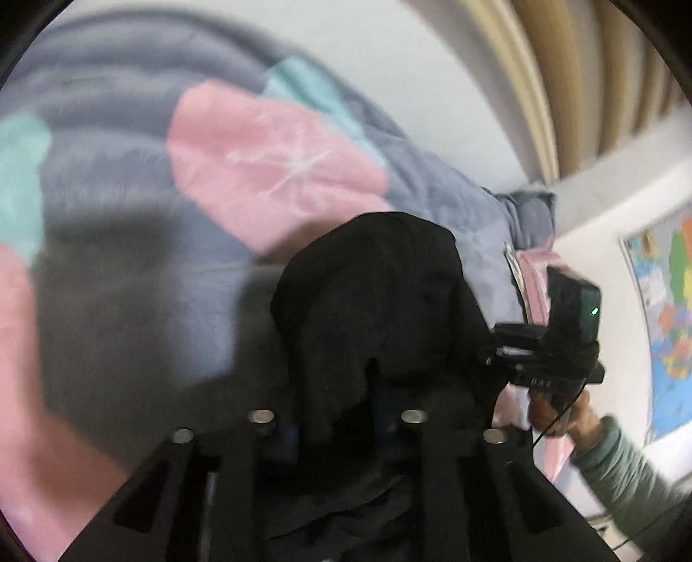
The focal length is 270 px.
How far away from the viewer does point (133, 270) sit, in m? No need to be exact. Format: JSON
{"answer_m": 0.11}
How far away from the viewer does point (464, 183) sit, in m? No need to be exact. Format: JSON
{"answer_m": 0.48}
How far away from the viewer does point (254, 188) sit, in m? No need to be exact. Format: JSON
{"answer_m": 0.19}
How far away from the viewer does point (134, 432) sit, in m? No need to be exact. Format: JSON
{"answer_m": 0.09}
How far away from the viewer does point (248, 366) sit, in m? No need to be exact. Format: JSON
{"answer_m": 0.15}
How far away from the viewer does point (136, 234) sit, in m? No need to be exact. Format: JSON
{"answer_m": 0.12}
